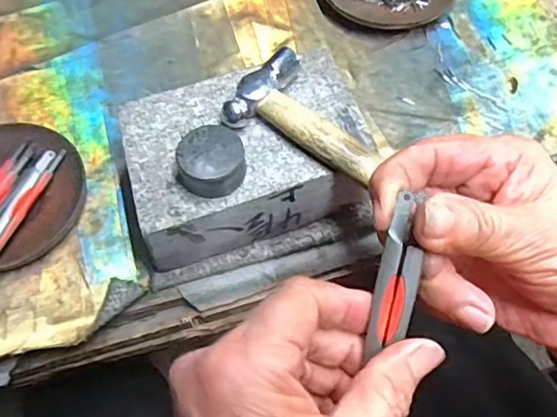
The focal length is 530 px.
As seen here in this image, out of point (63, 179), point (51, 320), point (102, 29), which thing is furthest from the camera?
point (102, 29)

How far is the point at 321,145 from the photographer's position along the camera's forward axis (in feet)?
0.99

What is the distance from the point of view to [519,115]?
400 mm

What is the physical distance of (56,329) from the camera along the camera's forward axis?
0.33 meters

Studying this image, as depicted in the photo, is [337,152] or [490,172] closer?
[490,172]

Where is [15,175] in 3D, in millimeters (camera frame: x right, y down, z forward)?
(-184, -23, 363)

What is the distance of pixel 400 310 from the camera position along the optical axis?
0.666 ft

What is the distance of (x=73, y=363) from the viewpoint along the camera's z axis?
0.35 m

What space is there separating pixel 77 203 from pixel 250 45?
18.7cm

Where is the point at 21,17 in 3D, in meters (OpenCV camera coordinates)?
(-0.224, -0.166, 0.452)

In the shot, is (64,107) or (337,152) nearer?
(337,152)

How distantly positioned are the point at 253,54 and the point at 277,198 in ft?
0.54

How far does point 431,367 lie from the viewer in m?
0.19

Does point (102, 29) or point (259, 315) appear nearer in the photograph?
point (259, 315)

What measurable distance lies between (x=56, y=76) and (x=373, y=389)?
0.36 metres

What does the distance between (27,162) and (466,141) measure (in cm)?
29.5

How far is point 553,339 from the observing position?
0.23m

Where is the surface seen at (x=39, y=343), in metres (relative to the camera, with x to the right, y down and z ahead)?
(-0.145, 0.082, 0.316)

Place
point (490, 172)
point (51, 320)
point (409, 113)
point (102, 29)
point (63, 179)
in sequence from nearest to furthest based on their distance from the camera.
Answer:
point (490, 172) < point (51, 320) < point (63, 179) < point (409, 113) < point (102, 29)

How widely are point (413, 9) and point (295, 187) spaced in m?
0.23

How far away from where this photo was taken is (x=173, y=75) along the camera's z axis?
0.42 m

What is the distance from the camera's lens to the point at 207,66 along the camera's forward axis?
0.43 metres

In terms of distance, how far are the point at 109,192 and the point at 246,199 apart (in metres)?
0.13
